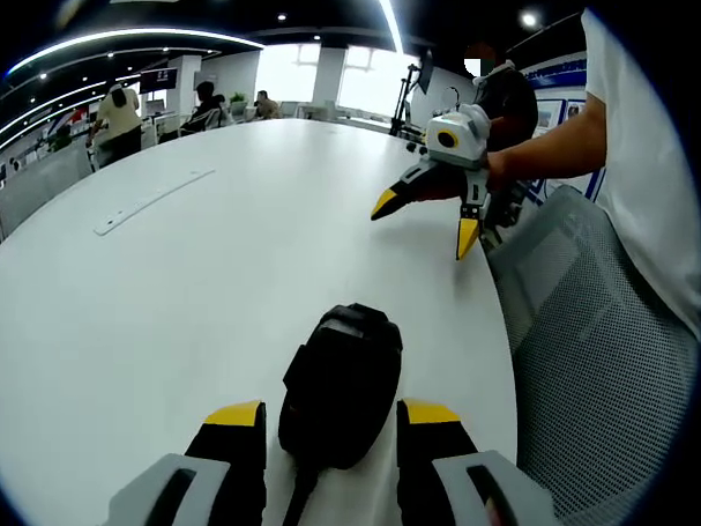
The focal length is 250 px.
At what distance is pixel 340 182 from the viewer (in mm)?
489

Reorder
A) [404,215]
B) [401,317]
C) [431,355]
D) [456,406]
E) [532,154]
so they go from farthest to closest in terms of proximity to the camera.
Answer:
[404,215] → [532,154] → [401,317] → [431,355] → [456,406]

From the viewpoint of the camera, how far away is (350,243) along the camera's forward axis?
31.1cm

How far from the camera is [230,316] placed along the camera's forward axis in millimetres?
189

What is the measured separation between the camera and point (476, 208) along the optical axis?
0.884 ft

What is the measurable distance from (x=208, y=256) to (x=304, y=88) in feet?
19.614

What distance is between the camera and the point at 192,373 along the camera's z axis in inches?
5.50

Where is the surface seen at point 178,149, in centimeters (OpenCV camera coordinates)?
(-57.4, -40.1, 61.7)

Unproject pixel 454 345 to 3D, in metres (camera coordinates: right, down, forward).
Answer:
(0.100, 0.077, 0.211)

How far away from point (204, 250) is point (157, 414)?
0.190m

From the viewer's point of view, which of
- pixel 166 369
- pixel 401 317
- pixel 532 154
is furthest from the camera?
pixel 532 154

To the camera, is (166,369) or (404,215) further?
(404,215)

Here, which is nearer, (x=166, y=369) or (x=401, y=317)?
(x=166, y=369)

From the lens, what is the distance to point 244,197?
1.208 ft

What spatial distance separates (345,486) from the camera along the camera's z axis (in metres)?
0.104

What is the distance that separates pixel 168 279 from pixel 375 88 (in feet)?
18.171

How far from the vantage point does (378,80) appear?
4107mm

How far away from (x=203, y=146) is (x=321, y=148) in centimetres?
40.4

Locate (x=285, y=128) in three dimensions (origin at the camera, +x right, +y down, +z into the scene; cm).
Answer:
(-30.4, -65.5, 103.4)

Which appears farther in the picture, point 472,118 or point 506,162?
point 506,162

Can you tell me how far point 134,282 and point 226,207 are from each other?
184 millimetres

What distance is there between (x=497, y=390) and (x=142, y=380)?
302 mm

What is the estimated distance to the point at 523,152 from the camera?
0.284 meters
